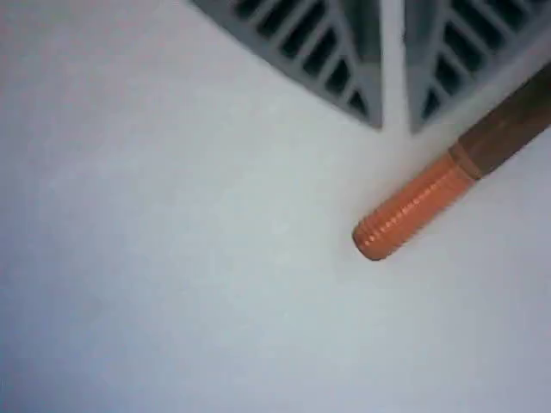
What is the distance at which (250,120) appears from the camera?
19.5 centimetres

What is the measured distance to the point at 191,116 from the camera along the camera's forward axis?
19.7 cm

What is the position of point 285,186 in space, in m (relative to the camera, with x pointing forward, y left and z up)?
(0.182, -0.009, 0.007)

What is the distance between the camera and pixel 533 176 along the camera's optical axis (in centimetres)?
18.1

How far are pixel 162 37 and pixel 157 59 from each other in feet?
0.048

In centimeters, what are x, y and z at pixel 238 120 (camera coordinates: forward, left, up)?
(19.5, 1.4, 4.0)

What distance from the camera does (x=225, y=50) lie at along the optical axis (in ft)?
0.689

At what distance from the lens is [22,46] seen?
0.706 feet

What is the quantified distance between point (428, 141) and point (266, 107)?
0.080m

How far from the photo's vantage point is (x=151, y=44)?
0.699ft

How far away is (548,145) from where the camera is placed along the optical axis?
0.185 meters

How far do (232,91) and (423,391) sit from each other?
159 mm

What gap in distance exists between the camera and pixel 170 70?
207mm

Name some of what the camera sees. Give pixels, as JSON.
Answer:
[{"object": "brown sleeve", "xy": [504, 129]}, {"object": "white paper sheet", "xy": [173, 259]}, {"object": "bolt", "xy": [405, 216]}]

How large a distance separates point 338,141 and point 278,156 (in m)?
0.030
